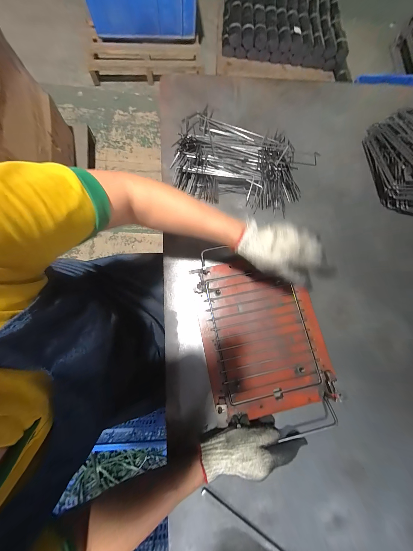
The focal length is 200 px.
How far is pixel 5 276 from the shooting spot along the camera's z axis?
167 millimetres

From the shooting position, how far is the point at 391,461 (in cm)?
36.1

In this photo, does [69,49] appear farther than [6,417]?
Yes

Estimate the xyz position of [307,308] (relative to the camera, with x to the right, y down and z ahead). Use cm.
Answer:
(21.6, 7.1, 41.7)

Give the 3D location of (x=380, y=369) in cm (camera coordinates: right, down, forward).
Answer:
(37.0, 19.9, 41.7)

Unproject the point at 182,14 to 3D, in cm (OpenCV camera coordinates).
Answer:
(-16.0, -175.0, 131.6)

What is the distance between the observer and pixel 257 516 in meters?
0.344

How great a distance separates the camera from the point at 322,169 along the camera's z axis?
52.2 cm

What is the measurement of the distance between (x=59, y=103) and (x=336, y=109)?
5.863 feet

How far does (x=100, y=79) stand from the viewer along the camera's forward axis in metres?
1.446

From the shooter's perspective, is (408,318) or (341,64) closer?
(408,318)

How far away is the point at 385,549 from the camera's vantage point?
0.348 meters

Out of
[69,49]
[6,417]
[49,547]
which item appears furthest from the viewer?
[69,49]

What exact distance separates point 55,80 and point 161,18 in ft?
2.908

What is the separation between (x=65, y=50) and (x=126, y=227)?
1.470 meters

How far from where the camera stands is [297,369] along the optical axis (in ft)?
1.273

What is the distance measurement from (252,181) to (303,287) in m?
0.266

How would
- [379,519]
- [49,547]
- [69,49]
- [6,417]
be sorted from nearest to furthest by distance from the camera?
[6,417] < [49,547] < [379,519] < [69,49]

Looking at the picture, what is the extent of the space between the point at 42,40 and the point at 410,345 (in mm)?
2721

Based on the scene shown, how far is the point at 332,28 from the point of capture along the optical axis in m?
1.454

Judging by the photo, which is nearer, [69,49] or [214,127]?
[214,127]

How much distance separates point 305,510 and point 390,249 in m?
0.541

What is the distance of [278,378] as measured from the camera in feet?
1.260
